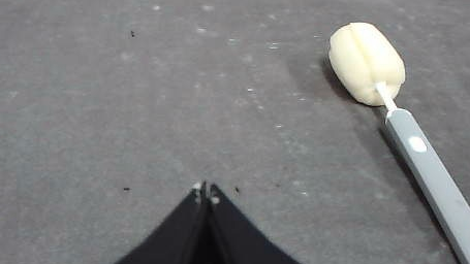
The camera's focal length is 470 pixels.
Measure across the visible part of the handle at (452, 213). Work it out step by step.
Physical span ≈ 2.0 cm
Opposite edges: (439, 222), (467, 205)
Apparent span = √((467 − 439)² + (222 − 205)²) = 33 px
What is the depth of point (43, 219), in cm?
27.3
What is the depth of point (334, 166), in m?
0.33
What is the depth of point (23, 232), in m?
0.26
